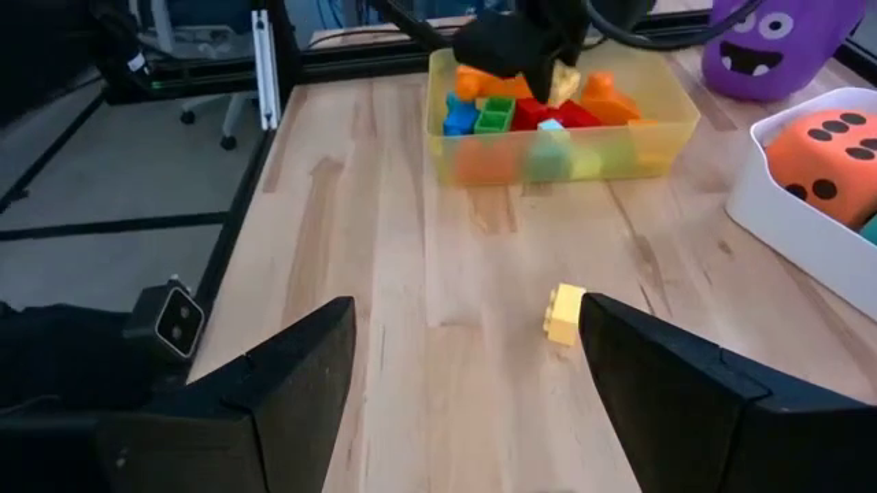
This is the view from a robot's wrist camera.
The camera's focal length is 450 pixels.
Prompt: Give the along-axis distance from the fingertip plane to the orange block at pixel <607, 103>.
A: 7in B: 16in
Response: B

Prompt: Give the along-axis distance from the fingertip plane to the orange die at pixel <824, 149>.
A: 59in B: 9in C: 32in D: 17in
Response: B

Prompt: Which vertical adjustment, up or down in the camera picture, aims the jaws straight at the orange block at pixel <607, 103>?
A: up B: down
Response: A

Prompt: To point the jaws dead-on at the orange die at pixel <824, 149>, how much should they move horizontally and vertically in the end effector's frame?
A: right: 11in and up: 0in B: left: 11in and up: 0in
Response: A

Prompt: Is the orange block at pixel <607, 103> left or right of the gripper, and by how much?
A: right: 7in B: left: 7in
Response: A

